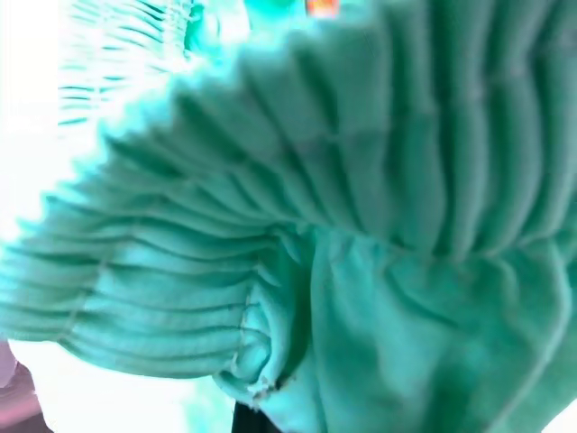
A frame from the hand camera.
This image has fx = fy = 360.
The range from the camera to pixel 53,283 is 6.6 cm.
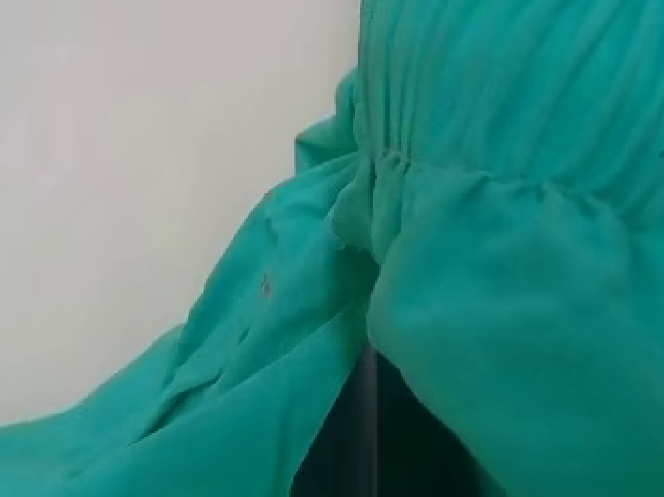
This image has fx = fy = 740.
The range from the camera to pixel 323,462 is 6.6 cm.
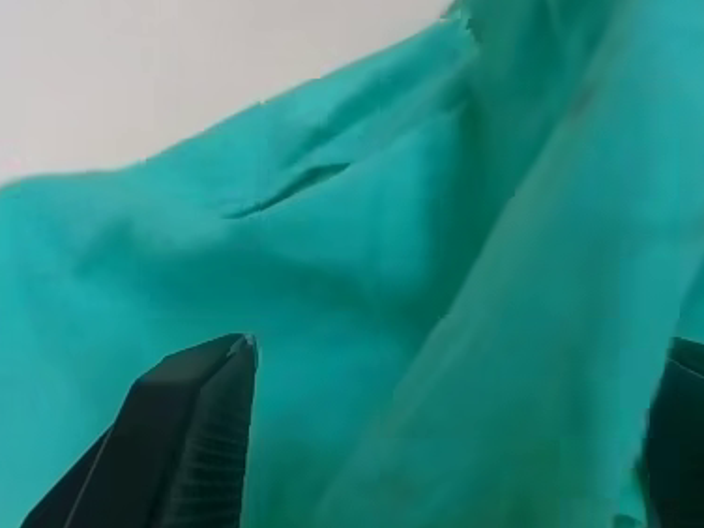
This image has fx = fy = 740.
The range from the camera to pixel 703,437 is 7.4 cm.
